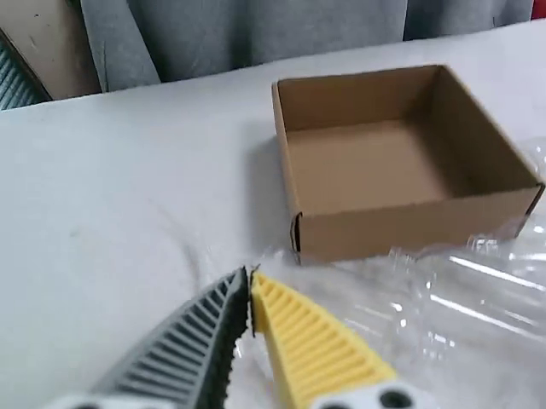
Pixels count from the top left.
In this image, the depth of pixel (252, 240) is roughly 31.5 centimetres.
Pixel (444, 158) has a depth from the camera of 37.1 centimetres.
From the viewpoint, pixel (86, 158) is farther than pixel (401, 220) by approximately 14.5 centimetres.
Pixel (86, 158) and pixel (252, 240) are 22.9 centimetres apart.
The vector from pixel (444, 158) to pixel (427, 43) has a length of 21.6 centimetres.
